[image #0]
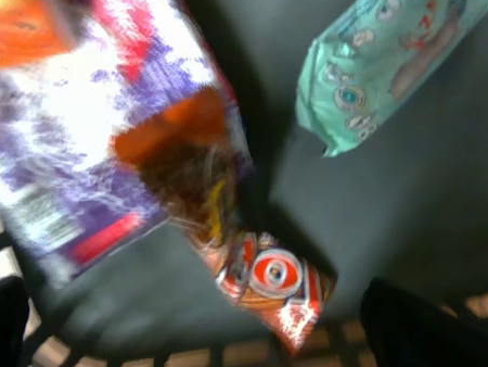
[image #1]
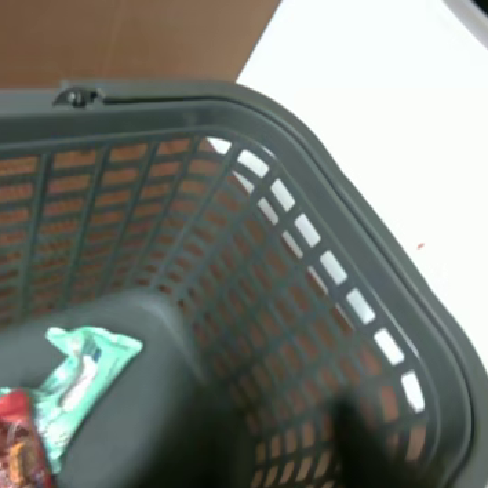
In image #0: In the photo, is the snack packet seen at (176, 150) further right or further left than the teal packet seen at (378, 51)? left
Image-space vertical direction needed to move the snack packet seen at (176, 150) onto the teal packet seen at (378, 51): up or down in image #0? up
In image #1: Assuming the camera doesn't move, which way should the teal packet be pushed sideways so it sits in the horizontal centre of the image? right
